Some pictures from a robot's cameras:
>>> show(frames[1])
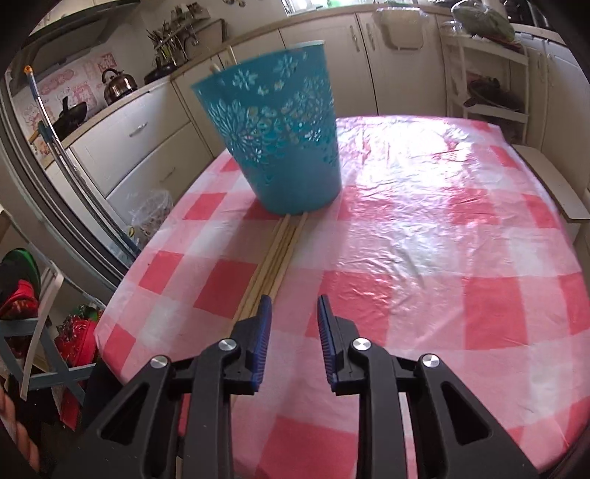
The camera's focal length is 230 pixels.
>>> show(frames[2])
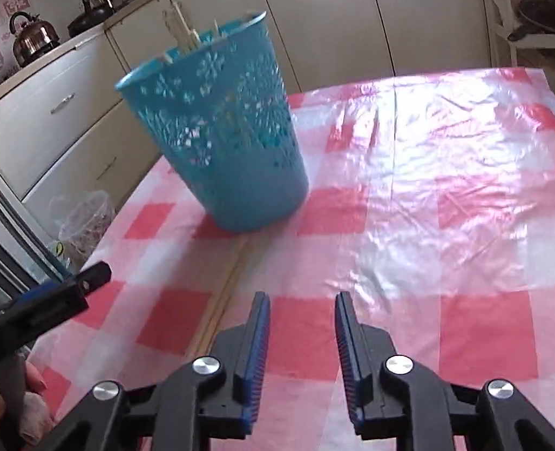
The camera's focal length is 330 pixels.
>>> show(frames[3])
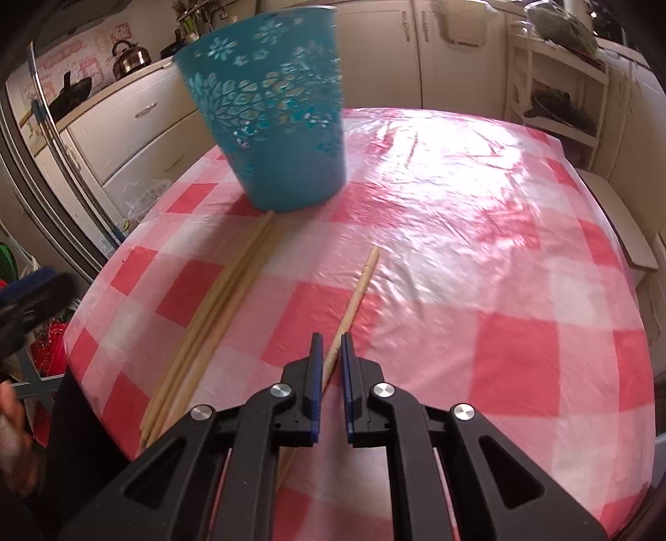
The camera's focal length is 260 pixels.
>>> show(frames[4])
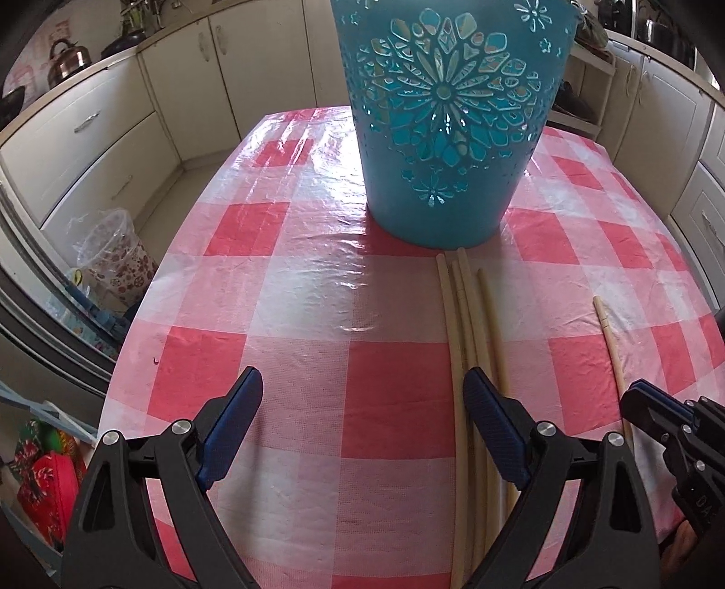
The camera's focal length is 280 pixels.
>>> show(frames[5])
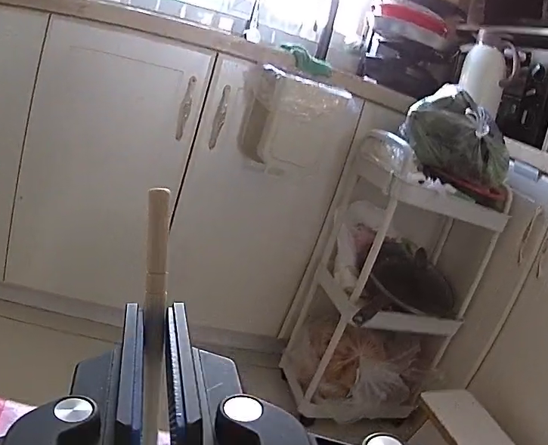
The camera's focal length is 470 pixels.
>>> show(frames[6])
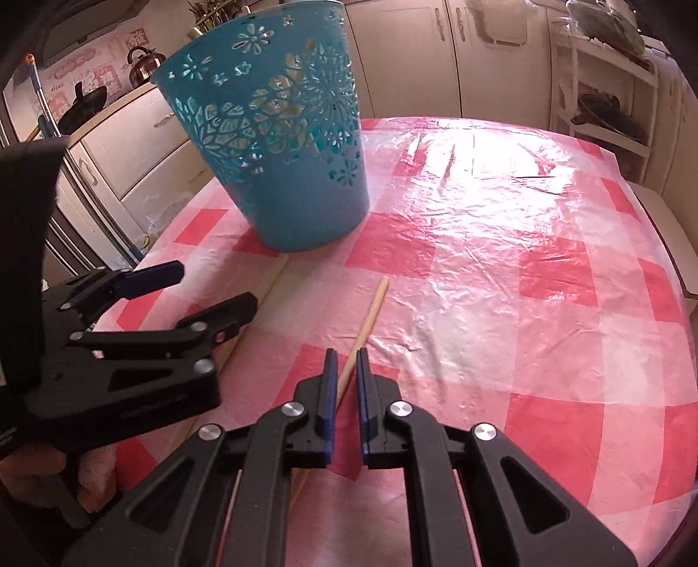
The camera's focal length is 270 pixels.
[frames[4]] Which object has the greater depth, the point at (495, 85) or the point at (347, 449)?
The point at (347, 449)

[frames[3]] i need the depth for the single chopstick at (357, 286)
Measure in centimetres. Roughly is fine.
Approx. 15 cm

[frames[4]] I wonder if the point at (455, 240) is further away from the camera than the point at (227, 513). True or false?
True

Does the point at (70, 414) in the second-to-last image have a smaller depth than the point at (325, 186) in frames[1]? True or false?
True

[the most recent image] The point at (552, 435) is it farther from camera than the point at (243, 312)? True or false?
False

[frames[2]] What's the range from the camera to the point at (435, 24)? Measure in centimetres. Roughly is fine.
Approx. 87 cm

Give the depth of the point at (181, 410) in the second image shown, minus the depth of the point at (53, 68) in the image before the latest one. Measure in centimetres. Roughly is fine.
-81 cm

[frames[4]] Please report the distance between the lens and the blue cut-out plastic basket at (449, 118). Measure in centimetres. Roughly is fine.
Approx. 10 cm

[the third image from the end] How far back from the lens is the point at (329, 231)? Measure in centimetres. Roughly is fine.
Approx. 18 cm

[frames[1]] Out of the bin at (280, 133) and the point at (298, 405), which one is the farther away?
The bin at (280, 133)

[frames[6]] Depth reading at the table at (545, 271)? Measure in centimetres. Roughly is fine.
Approx. 13 cm

